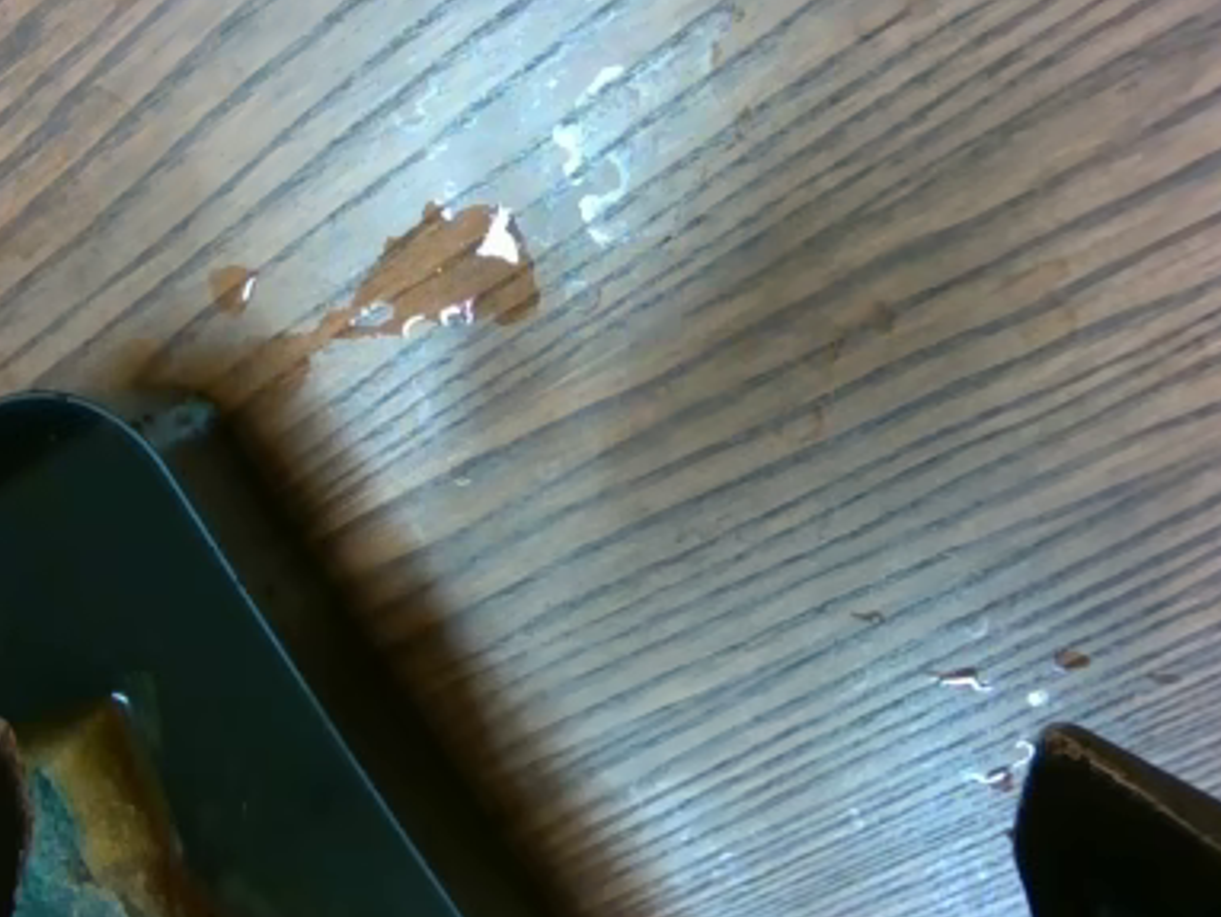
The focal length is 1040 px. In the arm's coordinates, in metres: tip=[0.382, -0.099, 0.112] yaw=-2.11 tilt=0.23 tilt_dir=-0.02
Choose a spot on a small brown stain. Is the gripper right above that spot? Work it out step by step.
Small brown stain: at (231, 279)
Going straight down, the gripper lands at: (588, 436)
Gap right in the picture: about -0.075 m
Gap up in the picture: about 0.031 m
Picture right, in the arm's axes = (cos(yaw), sin(yaw)) = (cos(-2.11), sin(-2.11)) = (-0.513, -0.858)
Picture up, in the arm's axes = (-sin(yaw), cos(yaw)) = (0.858, -0.513)
Move = gap right * picture right + gap up * picture up = -0.075 * (-0.513, -0.858) + 0.031 * (0.858, -0.513) = (0.065, 0.048) m
Target = tip + move = (0.382, -0.099) + (0.065, 0.048) = (0.447, -0.051) m
Length of the move = sqrt(0.065^2 + 0.048^2) = 0.081 m
Lined up (within 0.02 m)? 0.081 >= 0.02, so no
